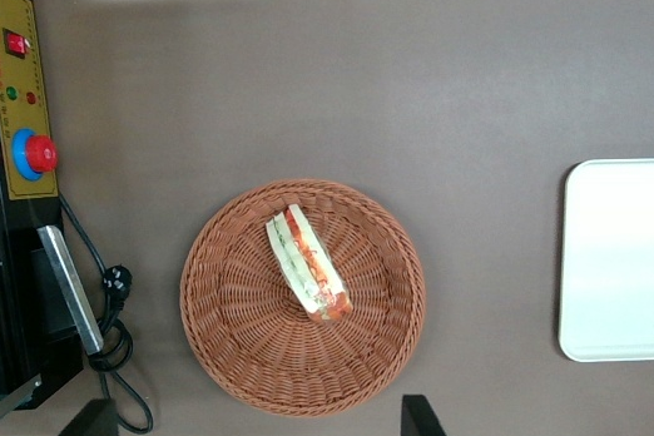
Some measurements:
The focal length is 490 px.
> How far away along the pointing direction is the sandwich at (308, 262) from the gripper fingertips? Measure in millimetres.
362
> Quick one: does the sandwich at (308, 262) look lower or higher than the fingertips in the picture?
higher
